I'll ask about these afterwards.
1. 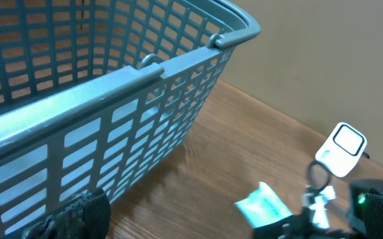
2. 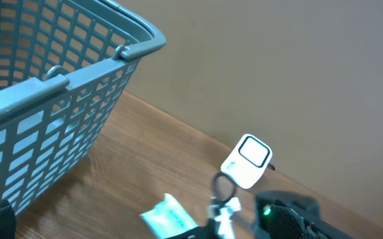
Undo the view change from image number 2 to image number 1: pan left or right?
Right
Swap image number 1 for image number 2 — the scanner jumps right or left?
Left
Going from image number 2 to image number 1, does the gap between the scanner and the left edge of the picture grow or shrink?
Grow
